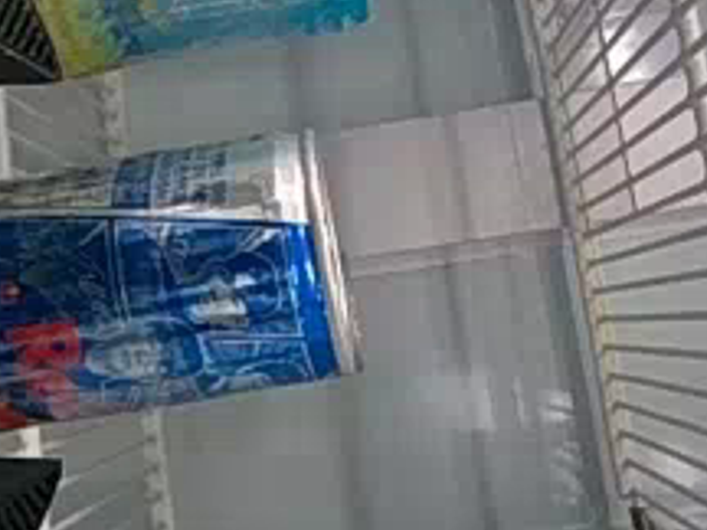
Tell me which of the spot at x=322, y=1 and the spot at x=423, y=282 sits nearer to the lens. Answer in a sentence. Between the spot at x=322, y=1 and the spot at x=423, y=282, the one that comes first in depth is the spot at x=322, y=1.
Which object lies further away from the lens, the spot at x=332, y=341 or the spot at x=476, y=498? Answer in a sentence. Of the spot at x=332, y=341 and the spot at x=476, y=498, the one sitting further away is the spot at x=476, y=498.
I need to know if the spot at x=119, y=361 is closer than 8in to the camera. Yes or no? Yes
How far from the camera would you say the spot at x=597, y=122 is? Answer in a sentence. The range from the camera to the spot at x=597, y=122 is 16.5in.
